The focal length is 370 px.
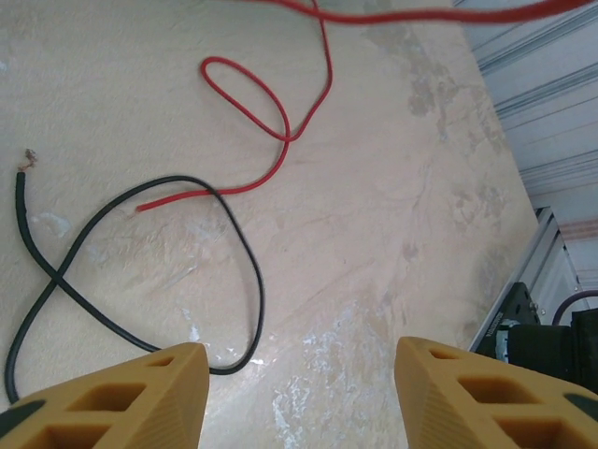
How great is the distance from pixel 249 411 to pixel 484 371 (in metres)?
0.172

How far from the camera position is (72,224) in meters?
0.172

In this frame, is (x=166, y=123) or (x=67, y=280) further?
(x=166, y=123)

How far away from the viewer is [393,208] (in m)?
0.330

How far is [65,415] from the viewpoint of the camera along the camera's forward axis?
0.060m

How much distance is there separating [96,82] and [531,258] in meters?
0.553

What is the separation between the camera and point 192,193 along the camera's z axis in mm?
210

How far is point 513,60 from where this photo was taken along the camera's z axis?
1.781 feet

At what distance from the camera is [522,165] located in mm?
593

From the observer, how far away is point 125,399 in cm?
7.2

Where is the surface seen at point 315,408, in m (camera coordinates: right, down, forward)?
(0.013, 0.122, 0.238)

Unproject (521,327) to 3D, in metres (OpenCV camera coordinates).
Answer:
(0.234, 0.109, 0.372)

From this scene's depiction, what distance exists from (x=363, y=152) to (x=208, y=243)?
0.551 feet

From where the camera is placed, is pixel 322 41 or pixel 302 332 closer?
pixel 302 332

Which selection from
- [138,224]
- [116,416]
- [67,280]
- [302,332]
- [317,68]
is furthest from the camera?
[317,68]

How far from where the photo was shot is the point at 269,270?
0.236m

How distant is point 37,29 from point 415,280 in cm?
31.8

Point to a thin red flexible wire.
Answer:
(286, 139)
